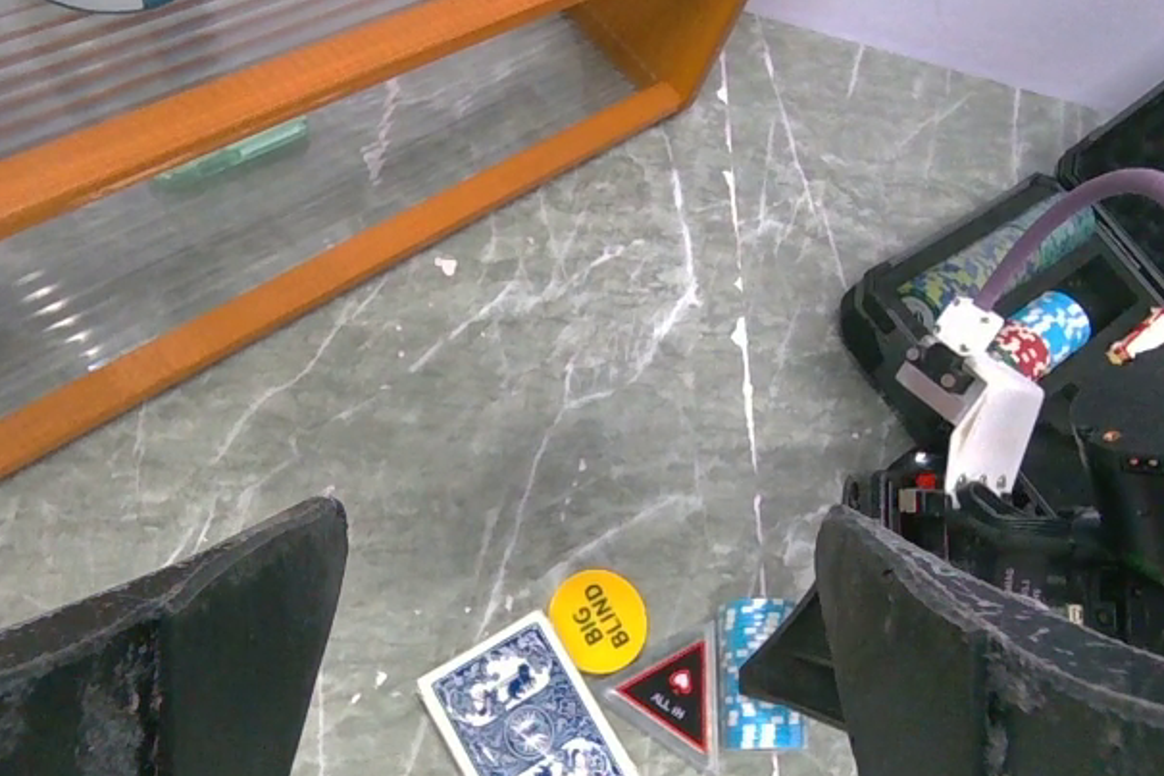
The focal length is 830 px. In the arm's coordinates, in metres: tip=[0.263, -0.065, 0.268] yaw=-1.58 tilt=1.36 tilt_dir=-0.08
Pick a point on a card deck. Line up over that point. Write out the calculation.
Card deck: at (541, 757)
Going straight down, the gripper lands at: (421, 693)
Offset right in the image: about 0.053 m
Offset up in the image: about -0.025 m
Image right, in the arm's axes = (cos(yaw), sin(yaw)) = (cos(-1.58), sin(-1.58)) = (-0.009, -1.000)
Image up, in the arm's axes = (-sin(yaw), cos(yaw)) = (1.000, -0.009)
Move = offset right * image right + offset up * image up = 0.053 * (-0.009, -1.000) + (-0.025) * (1.000, -0.009) = (-0.025, -0.053) m
New position = tip + move = (0.263, -0.065) + (-0.025, -0.053) = (0.238, -0.118) m
Length of the move = sqrt((-0.025)^2 + (-0.053)^2) = 0.059 m
Lined up to begin with (within 0.02 m)? 0.059 >= 0.02, so no
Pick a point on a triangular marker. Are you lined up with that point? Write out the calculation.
Triangular marker: at (660, 692)
Going straight down, the gripper lands at: (421, 693)
Offset right in the image: about 0.113 m
Offset up in the image: about 0.007 m
Image right, in the arm's axes = (cos(yaw), sin(yaw)) = (cos(-1.58), sin(-1.58)) = (-0.009, -1.000)
Image up, in the arm's axes = (-sin(yaw), cos(yaw)) = (1.000, -0.009)
Move = offset right * image right + offset up * image up = 0.113 * (-0.009, -1.000) + 0.007 * (1.000, -0.009) = (0.006, -0.113) m
New position = tip + move = (0.263, -0.065) + (0.006, -0.113) = (0.269, -0.178) m
Length of the move = sqrt(0.006^2 + (-0.113)^2) = 0.113 m
Lined up (within 0.02 m)? 0.113 >= 0.02, so no
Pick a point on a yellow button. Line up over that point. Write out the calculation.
Yellow button: at (597, 609)
Going straight down, the gripper lands at: (421, 693)
Offset right in the image: about 0.081 m
Offset up in the image: about 0.045 m
Image right, in the arm's axes = (cos(yaw), sin(yaw)) = (cos(-1.58), sin(-1.58)) = (-0.009, -1.000)
Image up, in the arm's axes = (-sin(yaw), cos(yaw)) = (1.000, -0.009)
Move = offset right * image right + offset up * image up = 0.081 * (-0.009, -1.000) + 0.045 * (1.000, -0.009) = (0.044, -0.081) m
New position = tip + move = (0.263, -0.065) + (0.044, -0.081) = (0.307, -0.146) m
Length of the move = sqrt(0.044^2 + (-0.081)^2) = 0.092 m
Lined up to begin with (within 0.02 m)? 0.092 >= 0.02, so no
